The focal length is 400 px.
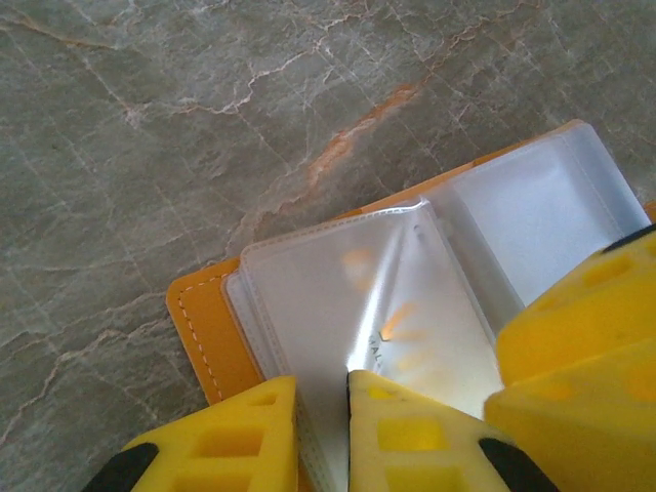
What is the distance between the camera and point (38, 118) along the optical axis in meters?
0.098

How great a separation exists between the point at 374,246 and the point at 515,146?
0.076 metres

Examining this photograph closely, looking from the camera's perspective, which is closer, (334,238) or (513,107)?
(334,238)

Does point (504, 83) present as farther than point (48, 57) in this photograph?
Yes

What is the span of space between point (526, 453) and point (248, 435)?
4.5 centimetres

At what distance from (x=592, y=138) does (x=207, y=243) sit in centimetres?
15.2

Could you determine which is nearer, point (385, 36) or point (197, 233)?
point (197, 233)

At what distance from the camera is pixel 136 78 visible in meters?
0.108

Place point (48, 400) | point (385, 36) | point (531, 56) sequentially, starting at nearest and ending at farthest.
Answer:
point (48, 400) < point (385, 36) < point (531, 56)

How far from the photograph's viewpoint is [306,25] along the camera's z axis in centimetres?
12.9

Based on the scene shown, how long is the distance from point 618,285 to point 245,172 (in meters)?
0.090

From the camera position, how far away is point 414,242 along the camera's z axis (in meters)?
0.115

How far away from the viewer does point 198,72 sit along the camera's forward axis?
0.114 metres

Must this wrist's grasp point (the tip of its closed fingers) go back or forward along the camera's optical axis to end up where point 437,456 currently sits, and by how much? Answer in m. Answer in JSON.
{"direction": "back", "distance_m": 0.035}

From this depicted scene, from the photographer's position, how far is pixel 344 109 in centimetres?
12.6

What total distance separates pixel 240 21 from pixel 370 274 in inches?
3.38

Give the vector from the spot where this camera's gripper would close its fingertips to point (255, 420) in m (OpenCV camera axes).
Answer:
(-0.013, -0.004, -0.022)

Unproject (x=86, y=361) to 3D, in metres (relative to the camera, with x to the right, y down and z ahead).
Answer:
(-0.053, 0.026, 0.090)

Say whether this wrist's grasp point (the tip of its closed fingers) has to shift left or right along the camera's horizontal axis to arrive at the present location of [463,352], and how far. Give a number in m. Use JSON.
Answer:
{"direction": "right", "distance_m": 0.038}

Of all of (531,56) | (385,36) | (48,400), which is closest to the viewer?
(48,400)

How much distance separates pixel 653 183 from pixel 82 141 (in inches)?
8.22

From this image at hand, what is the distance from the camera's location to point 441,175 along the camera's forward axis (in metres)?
0.132

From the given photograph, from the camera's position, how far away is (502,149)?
144 millimetres

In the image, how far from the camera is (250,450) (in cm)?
7.1

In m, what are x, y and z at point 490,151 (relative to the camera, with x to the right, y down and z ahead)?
(0.059, -0.034, 0.142)

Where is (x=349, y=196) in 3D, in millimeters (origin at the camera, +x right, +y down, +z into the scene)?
(8, -15, 120)

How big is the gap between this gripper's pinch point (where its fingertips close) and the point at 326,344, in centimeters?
1.2
